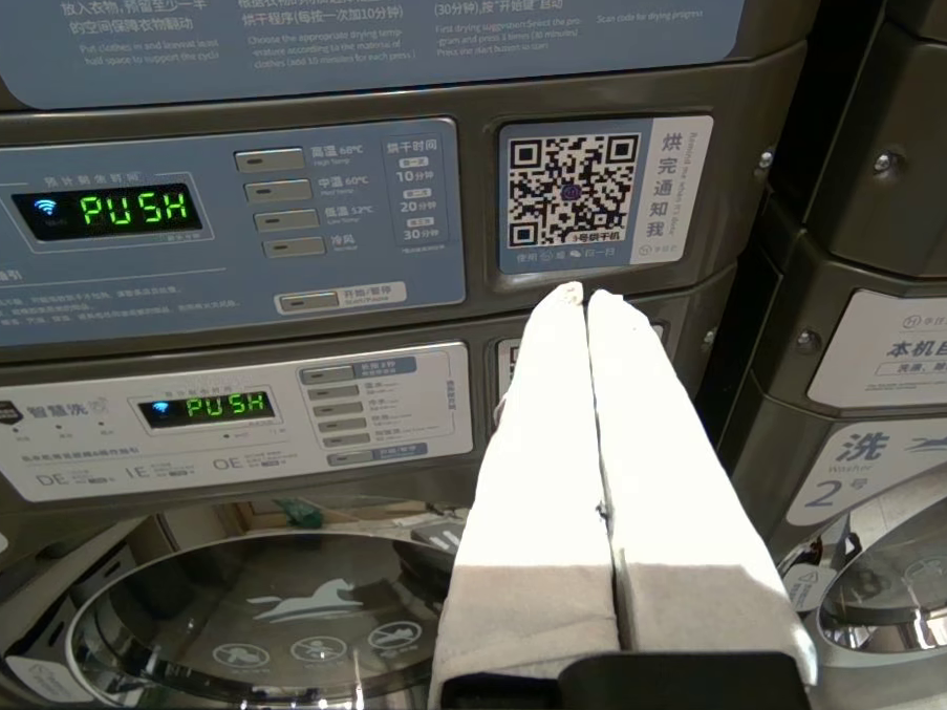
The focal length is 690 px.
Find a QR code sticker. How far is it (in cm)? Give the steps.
Pixel: (569, 170)
Endpoints: (507, 193), (632, 188)
Size in pixels = √((632 − 507)² + (193 − 188)²) = 125 px
Physical size ≈ 6.2 cm
Distance from the camera = focal length × physical size ÷ size in pixels = 690 × 6.2 ÷ 125 = 34.2 cm
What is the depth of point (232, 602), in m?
0.620
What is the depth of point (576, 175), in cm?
33.0
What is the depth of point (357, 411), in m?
0.417
